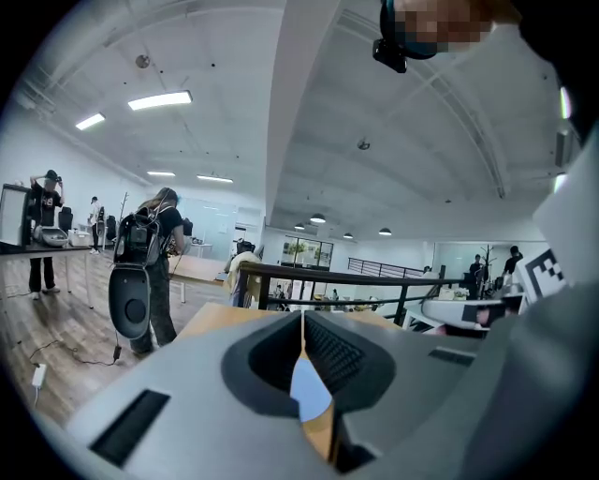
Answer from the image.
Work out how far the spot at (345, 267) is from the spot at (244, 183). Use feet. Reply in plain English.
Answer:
The spot at (244, 183) lies at a distance from the spot at (345, 267) of about 20.7 feet.
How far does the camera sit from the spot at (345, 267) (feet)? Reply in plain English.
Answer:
The spot at (345, 267) is at a depth of 24.2 feet.
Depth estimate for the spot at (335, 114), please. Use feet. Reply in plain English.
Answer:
Relative to the camera, the spot at (335, 114) sits at a depth of 6.4 feet.
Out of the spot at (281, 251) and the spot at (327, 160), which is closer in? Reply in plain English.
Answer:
In the depth comparison of the spot at (281, 251) and the spot at (327, 160), the closer one is the spot at (327, 160).
